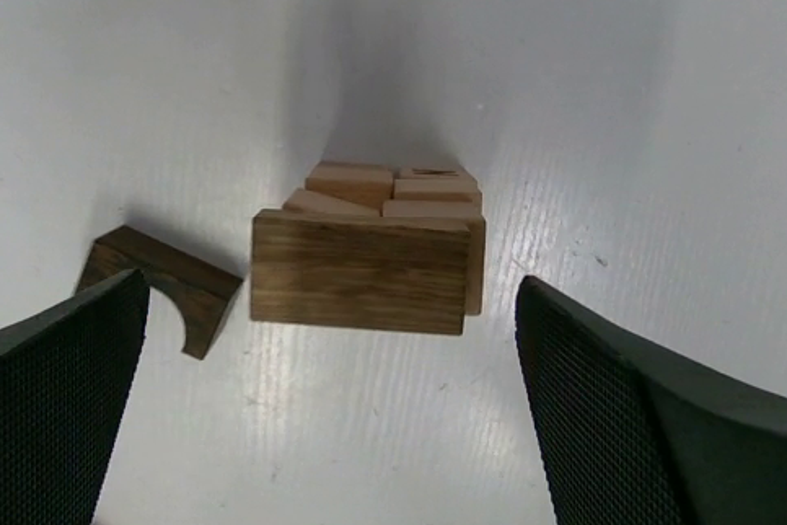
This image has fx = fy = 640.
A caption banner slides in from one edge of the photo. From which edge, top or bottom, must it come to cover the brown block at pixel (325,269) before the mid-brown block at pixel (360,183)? bottom
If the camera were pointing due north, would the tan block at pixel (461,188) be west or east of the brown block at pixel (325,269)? east
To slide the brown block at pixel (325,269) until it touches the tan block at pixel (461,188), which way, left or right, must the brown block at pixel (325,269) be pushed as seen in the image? right
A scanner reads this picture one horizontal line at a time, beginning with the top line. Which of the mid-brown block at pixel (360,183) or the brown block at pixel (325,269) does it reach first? the mid-brown block
